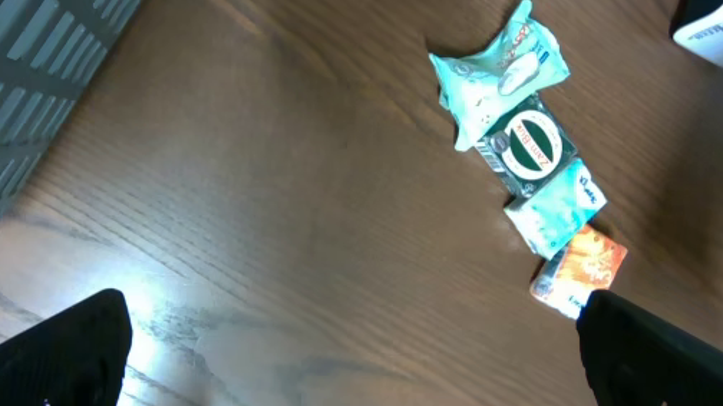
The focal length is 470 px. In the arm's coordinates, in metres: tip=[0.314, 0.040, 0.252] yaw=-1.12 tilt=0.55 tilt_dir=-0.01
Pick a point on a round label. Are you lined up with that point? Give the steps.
Round label: pixel (537, 147)
Going straight down, the gripper lands at: (255, 208)
Offset right in the picture ≈ 0.220 m
Offset up in the picture ≈ 0.050 m
Picture right, in the arm's axes = (cos(yaw), sin(yaw)) = (cos(-1.12), sin(-1.12)) = (0.436, -0.900)
Picture up, in the arm's axes = (-sin(yaw), cos(yaw)) = (0.900, 0.436)
Move = offset right * picture right + offset up * picture up = 0.220 * (0.436, -0.900) + 0.050 * (0.900, 0.436) = (0.141, -0.176) m
Target = tip + move = (0.314, 0.040) + (0.141, -0.176) = (0.455, -0.136) m
Length of the move = sqrt(0.141^2 + (-0.176)^2) = 0.226 m
Lined up (within 0.02 m)? 0.226 >= 0.02, so no
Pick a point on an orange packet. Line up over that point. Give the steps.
Orange packet: pixel (581, 271)
Going straight down, the gripper lands at: (255, 208)
Offset right in the picture ≈ 0.262 m
Offset up in the picture ≈ -0.051 m
Picture right, in the arm's axes = (cos(yaw), sin(yaw)) = (cos(-1.12), sin(-1.12)) = (0.436, -0.900)
Picture up, in the arm's axes = (-sin(yaw), cos(yaw)) = (0.900, 0.436)
Move = offset right * picture right + offset up * picture up = 0.262 * (0.436, -0.900) + (-0.051) * (0.900, 0.436) = (0.068, -0.258) m
Target = tip + move = (0.314, 0.040) + (0.068, -0.258) = (0.382, -0.218) m
Length of the move = sqrt(0.068^2 + (-0.258)^2) = 0.267 m
Already lined up (within 0.02 m)? 0.267 >= 0.02, so no
